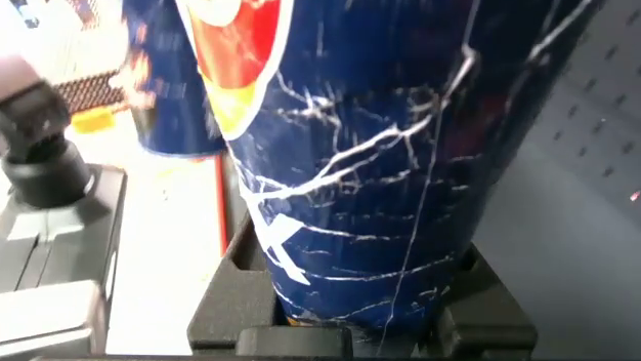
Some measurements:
For the point at [85, 176] and the point at [569, 161], whose distance to the camera is larger? Answer in a sentence.
=> Looking at the point at [85, 176] and the point at [569, 161], the one further back is the point at [85, 176].
For the point at [43, 249] and the point at [616, 122], whose distance to the camera is larger? Answer in a sentence.
=> Looking at the point at [43, 249] and the point at [616, 122], the one further back is the point at [43, 249].
Please report the distance between the lens and the point at [532, 211]. Use cm. Answer in a sentence.
=> Seen from the camera, the point at [532, 211] lies at a depth of 27.7cm.
Determine whether the point at [628, 221] is positioned at a distance of less than 40cm from the camera. (Y/N)
=> Y
Under 10cm from the camera, the point at [590, 79]? (Y/N)
=> N
